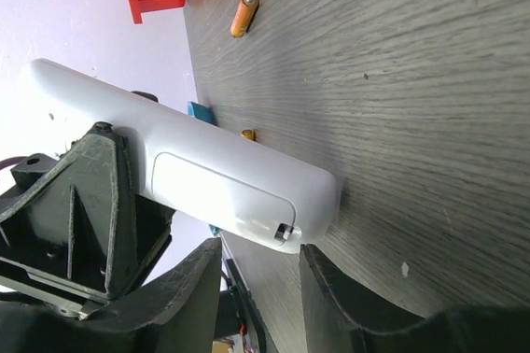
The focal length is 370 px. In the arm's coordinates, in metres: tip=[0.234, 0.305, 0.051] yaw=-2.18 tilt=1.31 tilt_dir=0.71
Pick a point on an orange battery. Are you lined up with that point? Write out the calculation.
Orange battery: at (249, 1)
Where the gripper would land, going straight down: (275, 245)
Error right in the picture ≈ -0.123 m
Error up in the picture ≈ 0.074 m
Picture right, in the arm's axes = (cos(yaw), sin(yaw)) = (cos(-2.18), sin(-2.18)) = (-0.572, -0.820)
Picture up, in the arm's axes = (-sin(yaw), cos(yaw)) = (0.820, -0.572)
Move = error right × picture right + error up × picture up = -0.123 × (-0.572, -0.820) + 0.074 × (0.820, -0.572) = (0.131, 0.059) m
New position = tip + move = (0.234, 0.305) + (0.131, 0.059) = (0.365, 0.364) m
Length of the move = √(0.131² + 0.059²) = 0.144 m
Lined up (within 0.02 m)? 0.144 ≥ 0.02, so no
